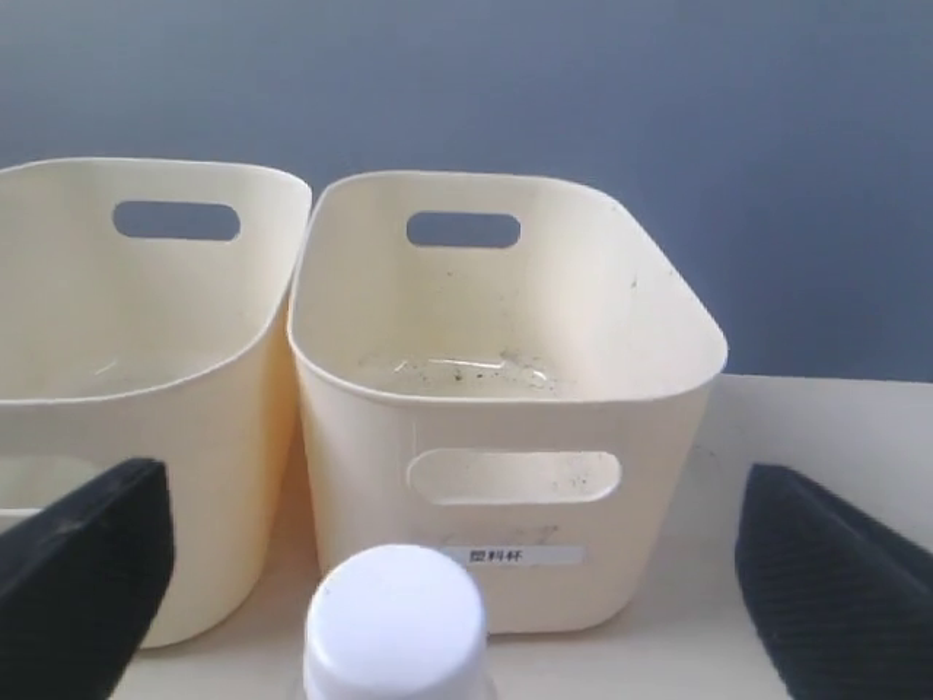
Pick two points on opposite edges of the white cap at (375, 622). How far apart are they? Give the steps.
Real span ≈ 3.8 cm
Edges: (306, 622), (484, 622)
Span in the image = 484 - 306 = 178 px
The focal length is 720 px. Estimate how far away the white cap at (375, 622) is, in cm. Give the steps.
Distance = focal length · real span / span in the image = 720 · 3.8 / 178 = 15.4 cm
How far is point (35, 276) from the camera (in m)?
0.424
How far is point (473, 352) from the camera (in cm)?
51.3
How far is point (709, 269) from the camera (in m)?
0.807
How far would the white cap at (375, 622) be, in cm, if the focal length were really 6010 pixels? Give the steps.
Distance = focal length · real span / span in the image = 6010 · 3.8 / 178 = 128.3 cm
